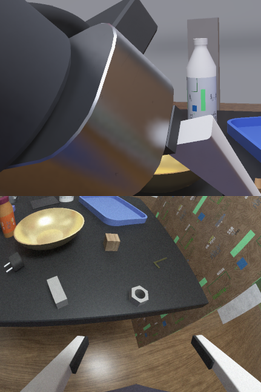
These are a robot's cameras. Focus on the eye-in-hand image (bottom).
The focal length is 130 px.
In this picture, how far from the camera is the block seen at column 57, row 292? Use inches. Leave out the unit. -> 7
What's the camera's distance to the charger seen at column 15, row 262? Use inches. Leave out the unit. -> 7
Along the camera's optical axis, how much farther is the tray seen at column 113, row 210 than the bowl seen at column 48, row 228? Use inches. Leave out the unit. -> 6
